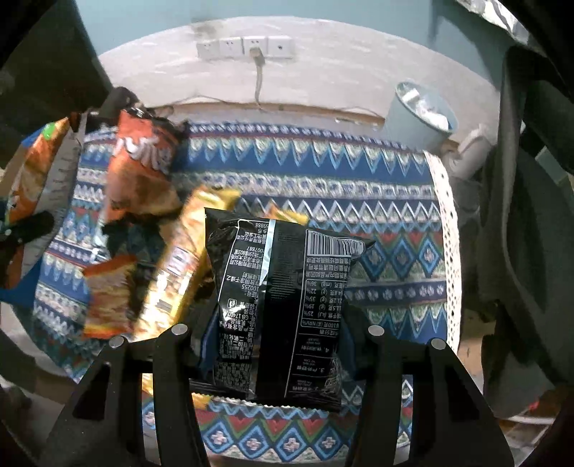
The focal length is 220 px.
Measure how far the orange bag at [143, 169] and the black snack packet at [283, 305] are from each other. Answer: around 21.6cm
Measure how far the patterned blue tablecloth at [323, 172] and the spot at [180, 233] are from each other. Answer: around 18.1cm
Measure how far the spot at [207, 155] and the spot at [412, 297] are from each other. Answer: around 30.4cm
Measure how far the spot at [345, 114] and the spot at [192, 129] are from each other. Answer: around 73.0cm
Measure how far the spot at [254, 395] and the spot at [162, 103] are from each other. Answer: around 111.8cm
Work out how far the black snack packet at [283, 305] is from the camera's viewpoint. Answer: around 8.8cm
